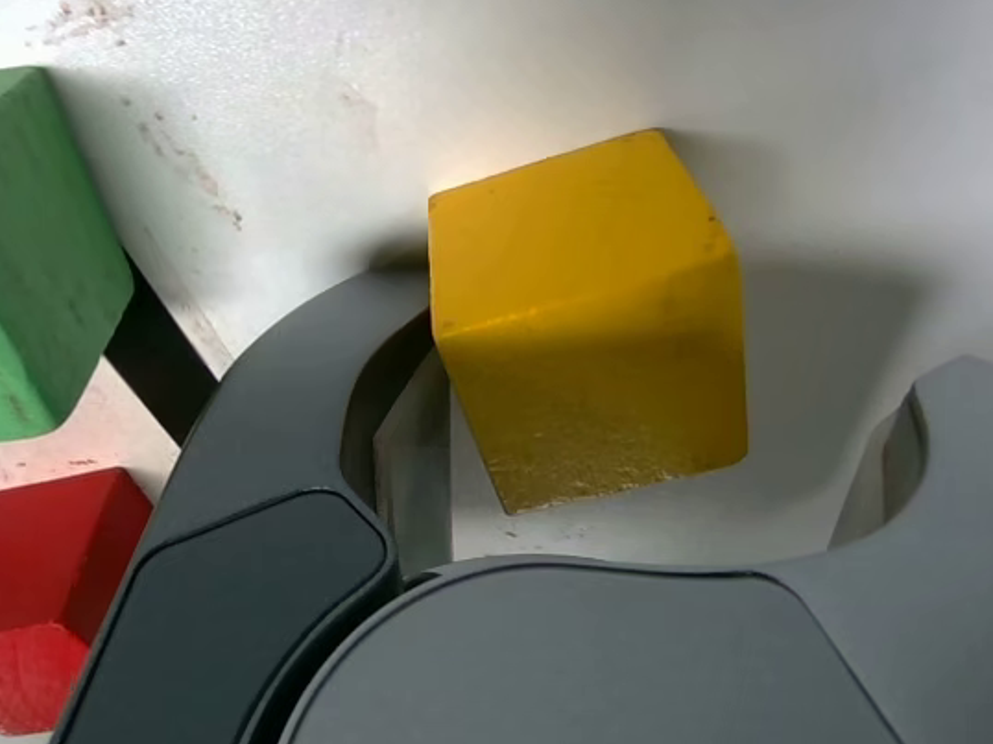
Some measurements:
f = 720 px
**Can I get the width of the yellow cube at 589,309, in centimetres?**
3.7 centimetres

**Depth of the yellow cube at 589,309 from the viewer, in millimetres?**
89 millimetres

